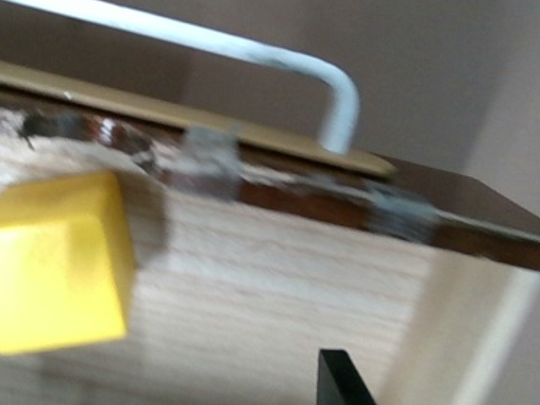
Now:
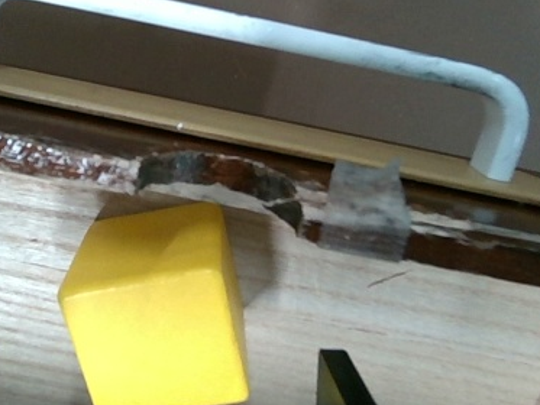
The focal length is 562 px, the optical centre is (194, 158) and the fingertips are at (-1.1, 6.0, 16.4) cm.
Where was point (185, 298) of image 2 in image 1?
[70, 242]
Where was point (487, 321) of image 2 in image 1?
[347, 286]
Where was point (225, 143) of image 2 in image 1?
[106, 111]
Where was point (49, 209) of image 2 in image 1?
out of view
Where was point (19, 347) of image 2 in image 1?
out of view
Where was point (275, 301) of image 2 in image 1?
[165, 264]
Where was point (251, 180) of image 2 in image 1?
[121, 139]
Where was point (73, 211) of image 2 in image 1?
out of view
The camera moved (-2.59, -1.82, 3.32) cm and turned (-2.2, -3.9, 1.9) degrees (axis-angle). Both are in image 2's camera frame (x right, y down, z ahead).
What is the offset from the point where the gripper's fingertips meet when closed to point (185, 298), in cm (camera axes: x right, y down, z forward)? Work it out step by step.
Match in image 1: (70, 242)
Lens distortion: small
Without the rotation = (70, 242) rotated by (2.2, 3.9, -1.9) degrees = (113, 223)
Parallax in y = 223 - 298 = -75 px
Pixels from centre = 223 - 158 = 65 px
Depth = (focal length · move down - pixels from centre · move ahead) / parallax = (562 · (-1.82) - 65 · 3.32) / (-75) = (-1022.84 - 215.8) / (-75) = -1238.64 / (-75) = 16.5 cm
Right of the camera = (x - centre x) · depth / focal length = (185 - 194) · 16.5 / 562 = -0.3 cm
Down from the camera = (y - centre y) · depth / focal length = (298 - 158) · 16.5 / 562 = 4.1 cm
From the fingertips = (right, down, depth) - fingertips = (-0.3, 4.1, 16.5) - (-1.1, 6.0, 16.4) = (0.8, -1.9, 0.1) cm
Would the fingertips close on that exact spot? no
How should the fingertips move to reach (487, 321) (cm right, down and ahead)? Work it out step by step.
Match in image 1: (347, 286)
Lens distortion: small
Without the rotation = (347, 286) rotated by (2.2, 3.9, -1.9) degrees = (391, 260)
Parallax in x = 391 - 487 = -96 px
Pixels from centre = 391 - 194 = 197 px
Depth = (focal length · move right - pixels from centre · move ahead) / parallax = (562 · (-2.59) - 197 · 3.32) / (-96) = (-1455.58 - 654.04) / (-96) = -2109.62 / (-96) = 22.0 cm
Right of the camera ≈ 11.6 cm
Down from the camera ≈ 6.5 cm
From the fingertips = (right, down, depth) - fingertips = (11.6, 6.5, 22.0) - (-1.1, 6.0, 16.4) = (12.7, 0.5, 5.6) cm
Would the fingertips close on that exact spot? no
